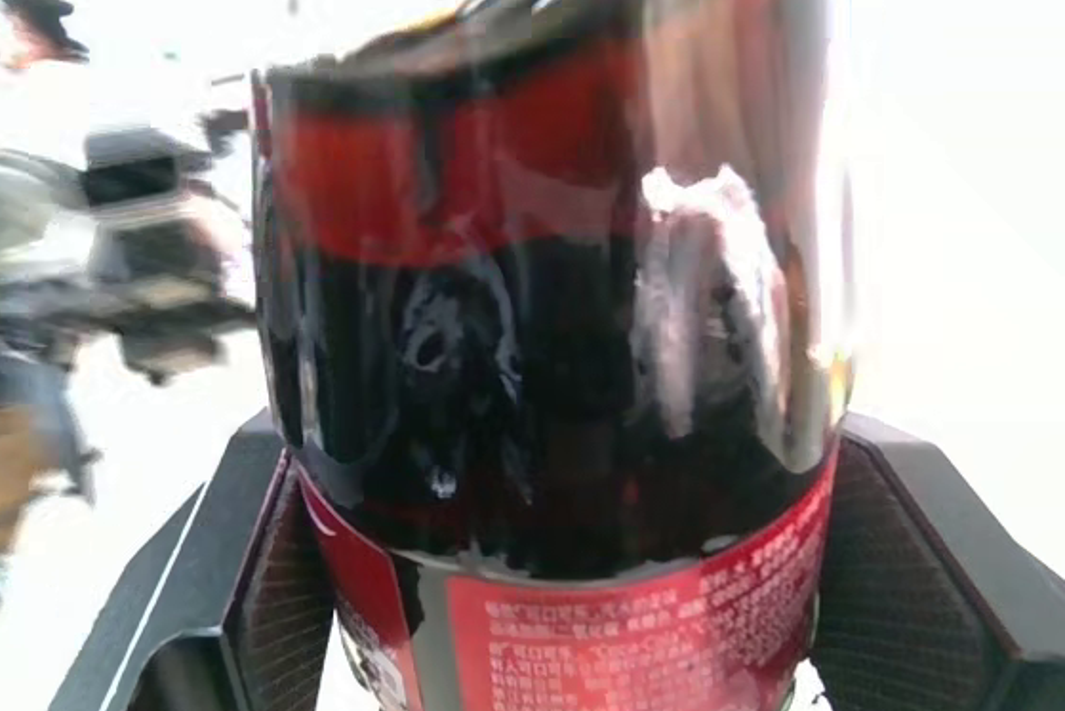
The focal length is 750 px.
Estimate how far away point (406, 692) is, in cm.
6.8
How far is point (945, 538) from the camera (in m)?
0.062
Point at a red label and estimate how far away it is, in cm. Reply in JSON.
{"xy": [601, 692], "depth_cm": 6.0}
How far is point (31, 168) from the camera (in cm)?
26.3
